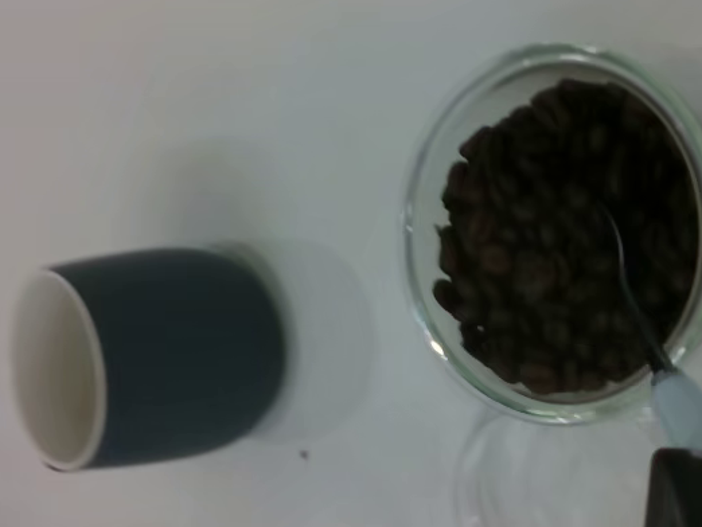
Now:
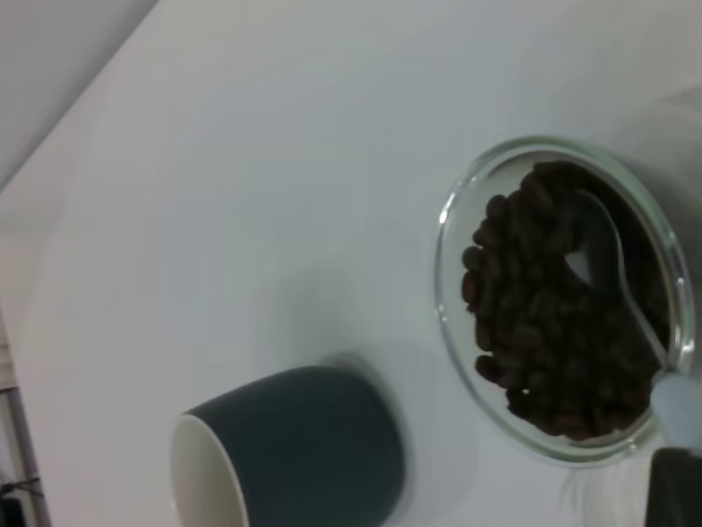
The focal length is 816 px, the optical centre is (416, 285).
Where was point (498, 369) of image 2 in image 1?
[458, 298]
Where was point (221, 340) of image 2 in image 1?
[90, 199]
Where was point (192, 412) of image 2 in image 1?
[55, 269]
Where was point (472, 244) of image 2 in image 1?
[462, 153]
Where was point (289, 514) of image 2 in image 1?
[152, 406]
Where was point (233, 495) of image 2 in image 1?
[84, 372]
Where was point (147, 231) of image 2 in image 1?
[23, 55]
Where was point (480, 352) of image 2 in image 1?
[440, 275]
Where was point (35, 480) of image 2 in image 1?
out of view
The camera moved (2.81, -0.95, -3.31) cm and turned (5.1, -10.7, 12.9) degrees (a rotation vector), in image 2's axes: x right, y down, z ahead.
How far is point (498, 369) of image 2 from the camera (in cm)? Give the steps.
Match in image 1: (458, 298)
Lens distortion: small
Corrected for the turn = (458, 298) rotated by (-5.1, 10.7, -12.9) degrees = (624, 344)
Shift in x = 624 - 498 = 126 px
Pixels from centre = 624 - 416 = 208 px
Depth = (focal length * move right - pixels from centre * move ahead) / shift = (816 * 2.81 - 208 * (-3.31)) / 126 = (2292.96 - (-688.48)) / 126 = 2981.44 / 126 = 23.7 cm
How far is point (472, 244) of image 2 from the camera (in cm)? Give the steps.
Match in image 1: (462, 153)
Lens distortion: small
Corrected for the turn = (462, 153) rotated by (-5.1, 10.7, -12.9) degrees = (592, 200)
Shift in x = 592 - 472 = 120 px
Pixels from centre = 592 - 416 = 176 px
Depth = (focal length * move right - pixels from centre * move ahead) / shift = (816 * 2.81 - 176 * (-3.31)) / 120 = (2292.96 - (-582.56)) / 120 = 2875.52 / 120 = 24.0 cm
